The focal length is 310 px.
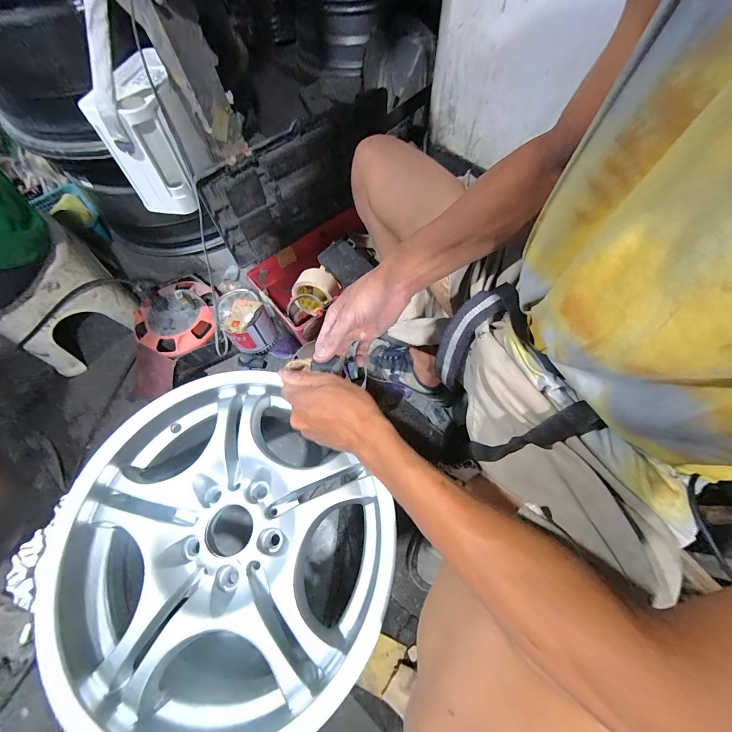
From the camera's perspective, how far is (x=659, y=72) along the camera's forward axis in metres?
0.181

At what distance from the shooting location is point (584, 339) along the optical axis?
24.6cm

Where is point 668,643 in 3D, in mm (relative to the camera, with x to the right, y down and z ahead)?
(153, 140, 159)

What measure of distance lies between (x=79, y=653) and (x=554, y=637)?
55.1 cm

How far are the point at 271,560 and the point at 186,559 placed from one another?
0.122 metres

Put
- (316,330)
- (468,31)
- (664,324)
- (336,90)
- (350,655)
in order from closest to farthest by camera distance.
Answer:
(664,324) → (350,655) → (468,31) → (316,330) → (336,90)

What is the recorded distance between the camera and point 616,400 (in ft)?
0.840

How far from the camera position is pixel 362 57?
37.67 inches

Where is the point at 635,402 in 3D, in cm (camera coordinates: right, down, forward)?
(20.6, 2.8, 24.0)

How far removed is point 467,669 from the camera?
215mm

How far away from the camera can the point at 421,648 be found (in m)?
0.246

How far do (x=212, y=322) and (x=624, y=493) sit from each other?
754 millimetres

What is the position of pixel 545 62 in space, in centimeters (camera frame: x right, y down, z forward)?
(23.4, -39.3, 40.8)

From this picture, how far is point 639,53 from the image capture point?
0.602 ft

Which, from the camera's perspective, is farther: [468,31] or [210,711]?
[468,31]

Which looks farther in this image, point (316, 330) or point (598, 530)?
point (316, 330)

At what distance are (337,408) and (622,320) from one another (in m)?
0.242

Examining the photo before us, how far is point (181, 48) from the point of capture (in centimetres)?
40.5

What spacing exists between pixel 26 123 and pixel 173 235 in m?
0.294

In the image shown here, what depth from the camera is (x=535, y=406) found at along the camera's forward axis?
1.088ft

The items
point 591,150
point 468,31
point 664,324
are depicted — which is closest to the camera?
point 664,324

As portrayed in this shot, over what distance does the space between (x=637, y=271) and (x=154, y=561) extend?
1.962 feet

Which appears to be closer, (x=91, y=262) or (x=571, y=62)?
(x=571, y=62)
